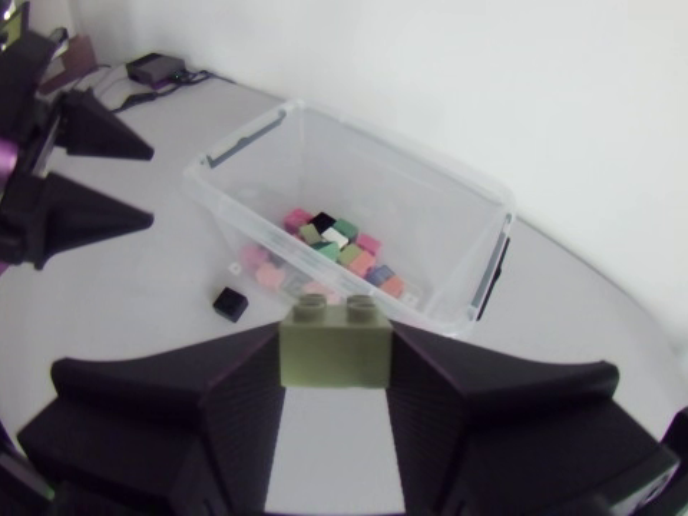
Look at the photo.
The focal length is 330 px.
Could you check which is nearer to the camera, the spot at pixel (x=185, y=82) or the spot at pixel (x=586, y=85)?
spot at pixel (x=586, y=85)
Could you check which is nearer to the camera, the spot at pixel (x=297, y=344) or the spot at pixel (x=470, y=12)?
spot at pixel (x=297, y=344)
Could you check which is nearer to the camera, the spot at pixel (x=251, y=383) or the spot at pixel (x=380, y=244)?
spot at pixel (x=251, y=383)
